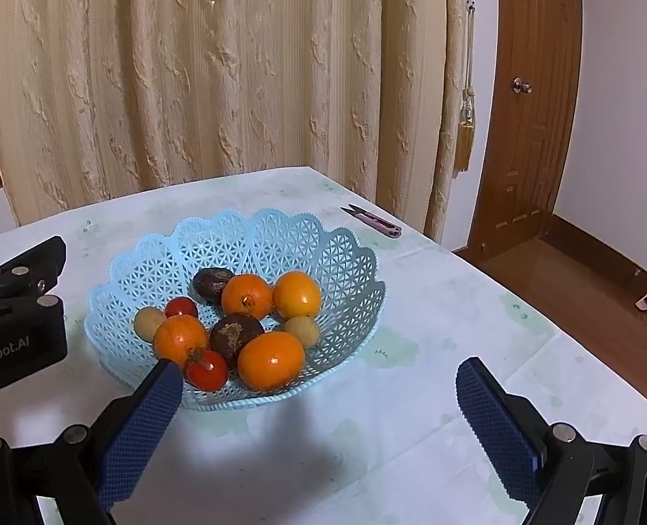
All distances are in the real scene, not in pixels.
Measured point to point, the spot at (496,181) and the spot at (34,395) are 172.0 centimeters apart.
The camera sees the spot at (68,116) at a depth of 47.1 centimeters.
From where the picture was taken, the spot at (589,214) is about 173.3 centimeters away.
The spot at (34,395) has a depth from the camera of 18.3 centimeters.
